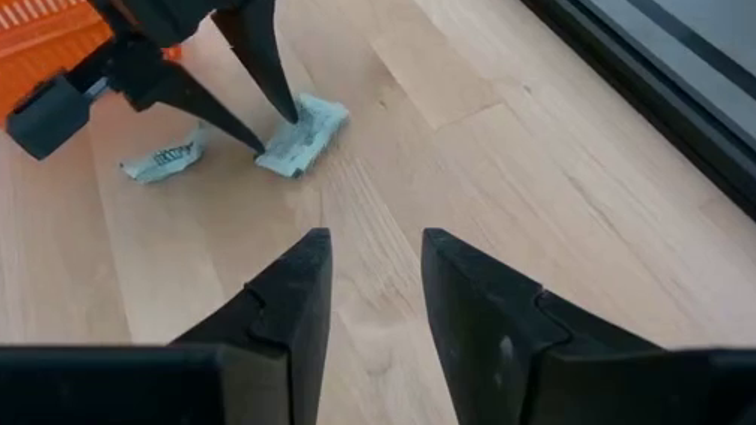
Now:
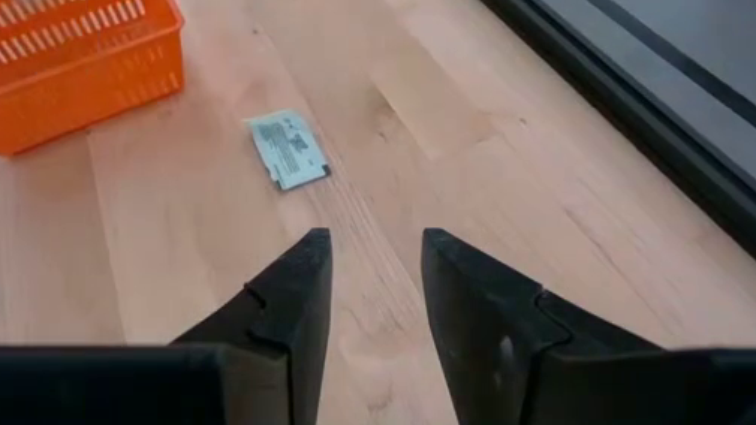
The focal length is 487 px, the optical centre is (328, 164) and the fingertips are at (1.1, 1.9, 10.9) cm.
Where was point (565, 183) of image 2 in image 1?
[568, 149]
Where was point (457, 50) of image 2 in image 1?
[460, 16]
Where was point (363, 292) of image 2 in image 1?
[363, 260]
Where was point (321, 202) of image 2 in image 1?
[322, 173]
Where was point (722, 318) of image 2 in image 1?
[725, 285]
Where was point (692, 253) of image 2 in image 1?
[696, 220]
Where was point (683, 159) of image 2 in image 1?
[689, 125]
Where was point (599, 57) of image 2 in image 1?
[606, 23]
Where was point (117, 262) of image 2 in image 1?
[116, 235]
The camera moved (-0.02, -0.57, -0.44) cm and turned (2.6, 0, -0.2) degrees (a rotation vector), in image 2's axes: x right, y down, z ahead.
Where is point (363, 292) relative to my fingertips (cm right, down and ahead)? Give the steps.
Same point in image 1: (363, 260)
Lens distortion: small
Without the rotation = (363, 260) rotated by (-2.6, 0, 0.2) degrees = (363, 283)
Disparity in y = 283 - 292 = -9 px, too small to triangulate
Estimated depth ≈ 24.4 cm
Right of the camera = (x - centre x) * depth / focal length = (363 - 328) * 24.4 / 487 = 1.8 cm
Down from the camera = (y - centre y) * depth / focal length = (292 - 164) * 24.4 / 487 = 6.4 cm
From the fingertips = (right, down, depth) - fingertips = (1.8, 6.4, 24.4) - (1.1, 1.9, 10.9) = (0.7, 4.5, 13.5) cm
Would the fingertips close on that exact spot? no
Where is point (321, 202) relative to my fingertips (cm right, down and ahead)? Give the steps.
Same point in image 1: (322, 173)
Lens distortion: small
Without the rotation = (322, 173) rotated by (-2.6, 0, 0.2) degrees = (322, 195)
Disparity in y = 195 - 202 = -7 px, too small to triangulate
Estimated depth ≈ 27.6 cm
Right of the camera = (x - centre x) * depth / focal length = (321 - 328) * 27.6 / 487 = -0.4 cm
Down from the camera = (y - centre y) * depth / focal length = (202 - 164) * 27.6 / 487 = 2.2 cm
From the fingertips = (right, down, depth) - fingertips = (-0.4, 2.2, 27.6) - (1.1, 1.9, 10.9) = (-1.5, 0.3, 16.7) cm
Would the fingertips close on that exact spot? no
